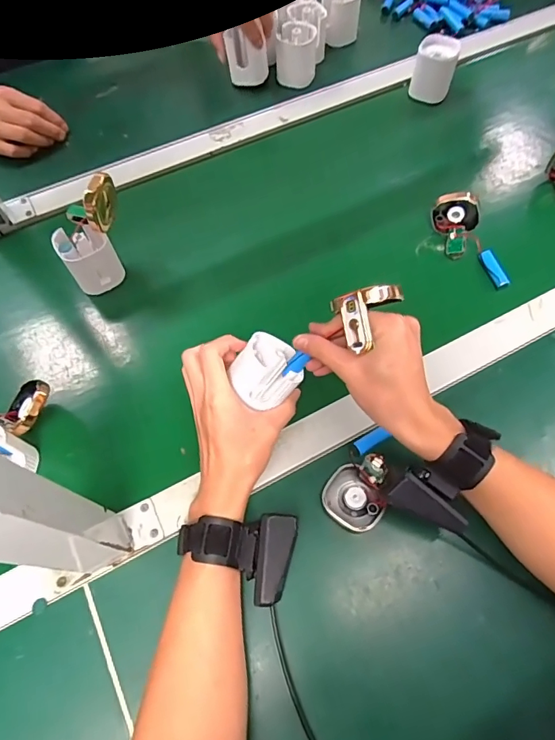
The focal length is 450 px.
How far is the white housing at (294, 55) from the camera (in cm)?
68.3
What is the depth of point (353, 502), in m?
0.404
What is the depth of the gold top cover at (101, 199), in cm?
47.5
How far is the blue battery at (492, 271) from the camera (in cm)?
53.2
